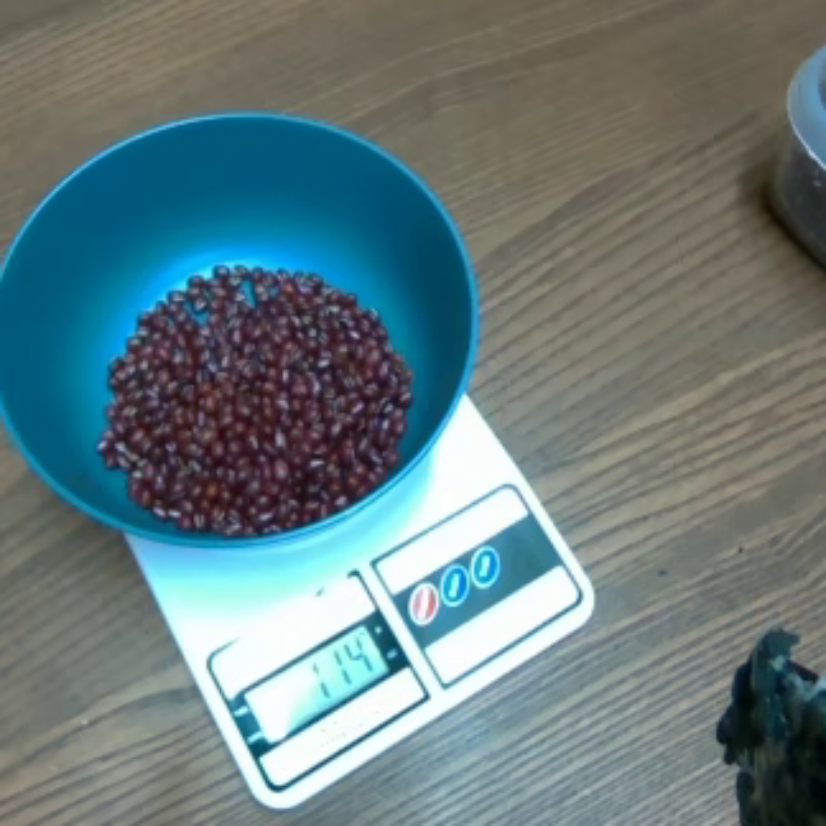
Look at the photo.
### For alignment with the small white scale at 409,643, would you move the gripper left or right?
For the small white scale at 409,643, it's right.

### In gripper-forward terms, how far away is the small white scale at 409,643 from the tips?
Roughly 175 mm.

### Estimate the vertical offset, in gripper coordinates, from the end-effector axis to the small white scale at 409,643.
Shift 152 mm down.

